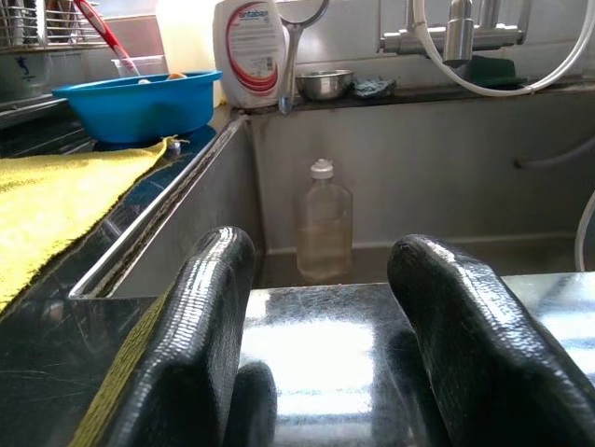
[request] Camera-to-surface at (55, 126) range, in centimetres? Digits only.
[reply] 51.7
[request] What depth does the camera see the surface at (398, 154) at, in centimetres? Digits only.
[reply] 55.6
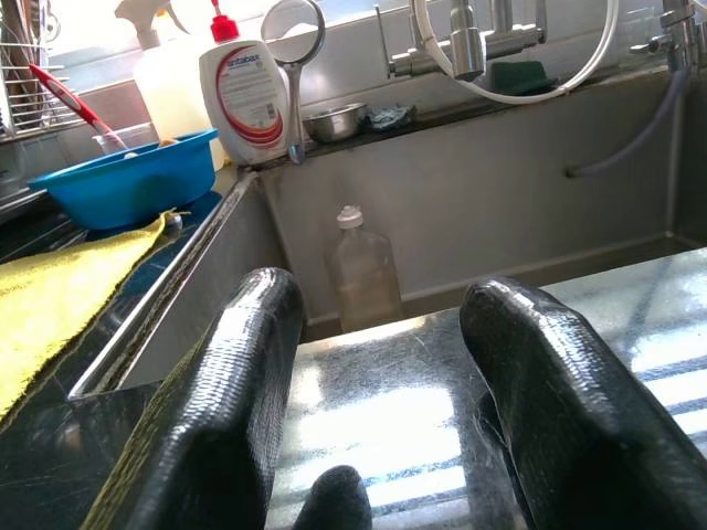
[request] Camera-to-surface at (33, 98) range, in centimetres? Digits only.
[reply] 47.2
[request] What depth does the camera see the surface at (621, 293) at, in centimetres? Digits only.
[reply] 12.9
